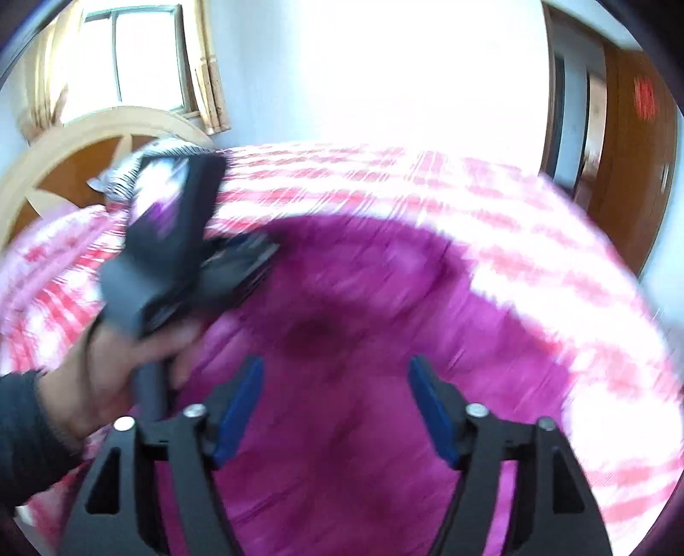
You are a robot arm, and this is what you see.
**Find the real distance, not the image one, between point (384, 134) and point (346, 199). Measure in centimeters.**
160 centimeters.

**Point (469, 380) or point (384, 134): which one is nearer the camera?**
Point (469, 380).

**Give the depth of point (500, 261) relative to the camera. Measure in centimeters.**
36 centimeters.

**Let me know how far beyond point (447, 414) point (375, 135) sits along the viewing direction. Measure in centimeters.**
168 centimeters.

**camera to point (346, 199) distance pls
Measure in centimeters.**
55 centimeters.

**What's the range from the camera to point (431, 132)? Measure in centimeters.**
162 centimeters.

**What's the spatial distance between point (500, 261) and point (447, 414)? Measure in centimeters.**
38 centimeters.

